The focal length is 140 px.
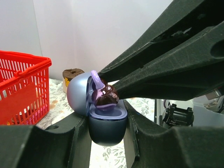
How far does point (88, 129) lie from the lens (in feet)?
0.332

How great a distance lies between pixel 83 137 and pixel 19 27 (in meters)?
0.831

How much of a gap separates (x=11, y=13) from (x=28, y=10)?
0.349ft

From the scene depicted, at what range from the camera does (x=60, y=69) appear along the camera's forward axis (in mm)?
896

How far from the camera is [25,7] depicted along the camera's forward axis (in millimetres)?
710

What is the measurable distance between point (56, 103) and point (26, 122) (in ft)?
0.640

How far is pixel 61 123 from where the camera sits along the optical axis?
3.17 inches

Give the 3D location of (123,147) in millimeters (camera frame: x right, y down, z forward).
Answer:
(50, 214, 468)

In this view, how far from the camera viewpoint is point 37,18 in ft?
2.547

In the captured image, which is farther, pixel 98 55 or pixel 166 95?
pixel 98 55

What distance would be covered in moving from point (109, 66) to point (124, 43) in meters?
0.636

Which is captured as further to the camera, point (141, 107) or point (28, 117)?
point (141, 107)

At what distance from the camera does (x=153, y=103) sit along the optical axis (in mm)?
702

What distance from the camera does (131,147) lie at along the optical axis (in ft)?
0.285

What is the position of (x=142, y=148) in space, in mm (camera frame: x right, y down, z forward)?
(14, 27, 58)

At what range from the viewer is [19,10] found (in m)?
0.683

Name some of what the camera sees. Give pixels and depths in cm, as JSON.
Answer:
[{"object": "earbud", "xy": [106, 96], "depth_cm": 9.2}, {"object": "case", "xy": [77, 93], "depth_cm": 8.8}]
